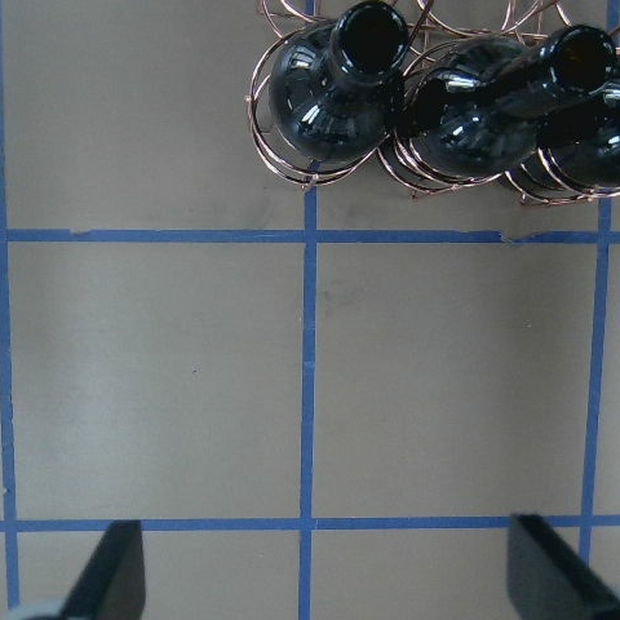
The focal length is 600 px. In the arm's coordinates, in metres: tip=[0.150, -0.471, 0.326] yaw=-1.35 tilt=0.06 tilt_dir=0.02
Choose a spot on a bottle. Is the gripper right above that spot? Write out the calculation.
Bottle: pixel (320, 96)
Where the gripper would land: (288, 368)
Gap right in the image ≈ 0.012 m
Gap up in the image ≈ 0.160 m
Image right, in the arm's axes = (cos(yaw), sin(yaw)) = (cos(-1.35), sin(-1.35)) = (0.219, -0.976)
Image up, in the arm's axes = (-sin(yaw), cos(yaw)) = (0.976, 0.219)
Move = gap right × image right + gap up × image up = 0.012 × (0.219, -0.976) + 0.160 × (0.976, 0.219) = (0.159, 0.023) m
Goal = tip + move = (0.150, -0.471) + (0.159, 0.023) = (0.309, -0.448) m
Length of the move = √(0.159² + 0.023²) = 0.161 m
Lined up (within 0.02 m)? 0.161 ≥ 0.02, so no
